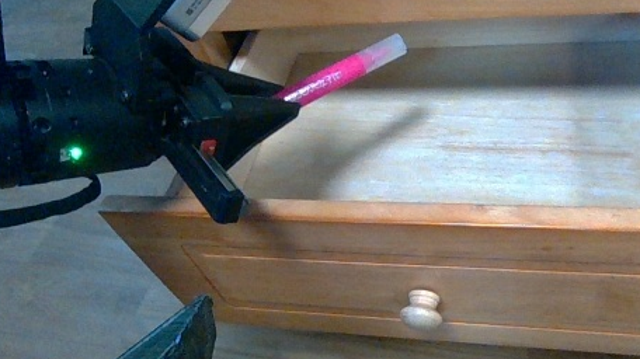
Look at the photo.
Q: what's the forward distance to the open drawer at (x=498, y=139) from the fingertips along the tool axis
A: about 12.9 inches
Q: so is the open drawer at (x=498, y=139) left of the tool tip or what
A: no
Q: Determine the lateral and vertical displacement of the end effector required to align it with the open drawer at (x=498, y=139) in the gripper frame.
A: right: 3.1 inches; down: 4.8 inches
